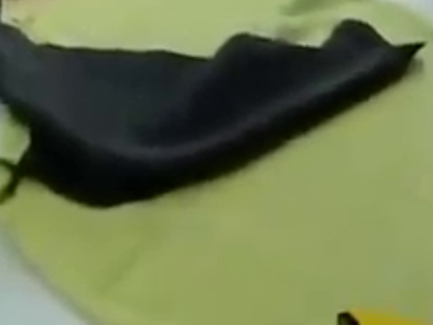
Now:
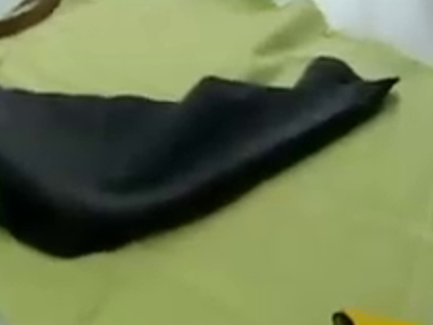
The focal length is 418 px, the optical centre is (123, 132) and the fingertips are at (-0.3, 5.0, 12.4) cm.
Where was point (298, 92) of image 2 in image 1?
[326, 52]
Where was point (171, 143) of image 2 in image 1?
[203, 98]
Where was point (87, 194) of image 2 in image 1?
[121, 147]
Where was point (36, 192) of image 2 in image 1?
[70, 144]
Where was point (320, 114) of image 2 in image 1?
[347, 74]
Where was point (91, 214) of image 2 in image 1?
[125, 165]
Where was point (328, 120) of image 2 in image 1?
[355, 80]
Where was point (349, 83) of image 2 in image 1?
[376, 46]
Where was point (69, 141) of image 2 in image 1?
[102, 95]
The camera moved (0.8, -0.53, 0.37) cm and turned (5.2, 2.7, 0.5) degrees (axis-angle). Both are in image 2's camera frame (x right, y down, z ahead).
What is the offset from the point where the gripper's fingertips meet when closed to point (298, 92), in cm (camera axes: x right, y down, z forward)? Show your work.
In image 1: (326, 52)
Lens distortion: too large to triangulate
Estimated depth ~ 26.8 cm
Right of the camera ~ 12.0 cm
Down from the camera ~ -2.7 cm
From the fingertips = (right, down, depth) - fingertips = (12.0, -2.7, 26.8) - (-0.3, 5.0, 12.4) = (12.3, -7.7, 14.4) cm
If I closed now, would that point be between the fingertips? no
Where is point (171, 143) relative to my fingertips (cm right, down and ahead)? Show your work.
In image 1: (203, 98)
Lens distortion: too large to triangulate
Estimated depth ~ 23.8 cm
Right of the camera = (x - centre x) * depth / focal length = (171 - 123) * 23.8 / 418 = 2.7 cm
Down from the camera = (y - centre y) * depth / focal length = (143 - 132) * 23.8 / 418 = 0.6 cm
From the fingertips = (right, down, depth) - fingertips = (2.7, 0.6, 23.8) - (-0.3, 5.0, 12.4) = (3.0, -4.4, 11.4) cm
If I closed now, would that point be between the fingertips? no
